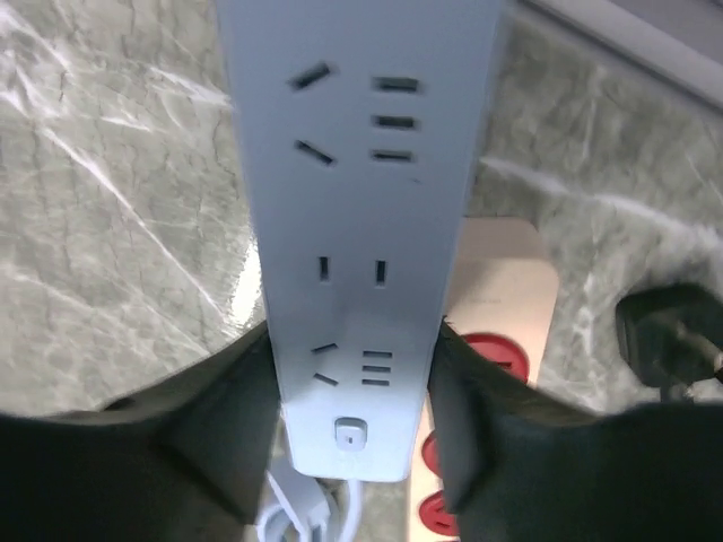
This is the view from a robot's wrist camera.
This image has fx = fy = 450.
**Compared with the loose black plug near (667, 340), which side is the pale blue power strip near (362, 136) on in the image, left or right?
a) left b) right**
a

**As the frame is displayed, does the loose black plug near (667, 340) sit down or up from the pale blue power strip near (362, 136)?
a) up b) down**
b

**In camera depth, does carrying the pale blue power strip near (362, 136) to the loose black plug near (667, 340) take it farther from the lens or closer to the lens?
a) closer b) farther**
b

